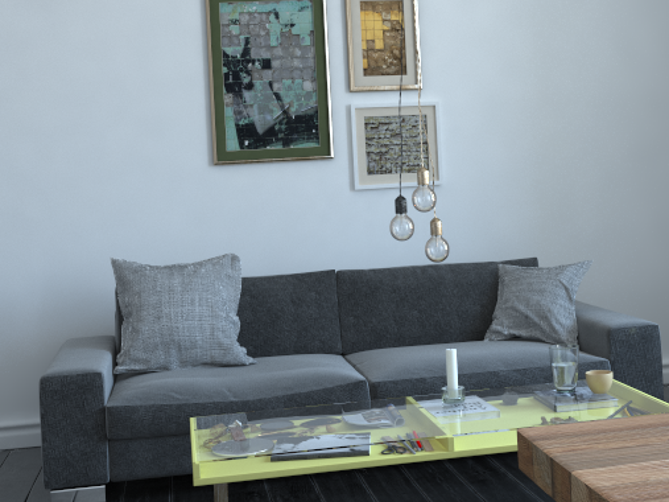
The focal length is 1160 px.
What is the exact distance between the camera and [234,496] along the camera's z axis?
14.1ft

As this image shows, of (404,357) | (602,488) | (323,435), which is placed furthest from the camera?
(323,435)

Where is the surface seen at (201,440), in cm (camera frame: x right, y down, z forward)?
(-121, 174, 1106)

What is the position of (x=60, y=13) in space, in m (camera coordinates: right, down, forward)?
(-1.23, -1.07, 5.33)

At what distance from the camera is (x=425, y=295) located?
519 centimetres

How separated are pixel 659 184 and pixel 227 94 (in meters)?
2.19

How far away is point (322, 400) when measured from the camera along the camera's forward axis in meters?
4.37

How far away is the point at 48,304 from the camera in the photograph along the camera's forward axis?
5.39 meters

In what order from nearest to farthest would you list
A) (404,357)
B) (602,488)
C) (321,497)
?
(602,488), (321,497), (404,357)

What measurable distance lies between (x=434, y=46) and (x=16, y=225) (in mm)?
2091

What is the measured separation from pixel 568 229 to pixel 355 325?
4.17ft

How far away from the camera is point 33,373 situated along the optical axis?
540 centimetres

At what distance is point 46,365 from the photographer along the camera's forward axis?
5.41 m

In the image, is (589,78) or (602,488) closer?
(602,488)

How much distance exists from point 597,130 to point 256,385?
2.30 meters

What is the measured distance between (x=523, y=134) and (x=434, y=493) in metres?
2.14

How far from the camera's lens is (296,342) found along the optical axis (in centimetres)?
510

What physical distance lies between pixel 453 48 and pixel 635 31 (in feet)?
3.13

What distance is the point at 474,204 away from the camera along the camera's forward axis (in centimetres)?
563

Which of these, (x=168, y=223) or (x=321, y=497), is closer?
(x=321, y=497)

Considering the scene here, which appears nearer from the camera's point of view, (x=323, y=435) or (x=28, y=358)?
(x=28, y=358)

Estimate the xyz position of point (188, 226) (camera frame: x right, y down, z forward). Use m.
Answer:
(-0.67, -0.12, 5.45)

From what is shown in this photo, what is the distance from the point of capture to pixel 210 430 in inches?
441
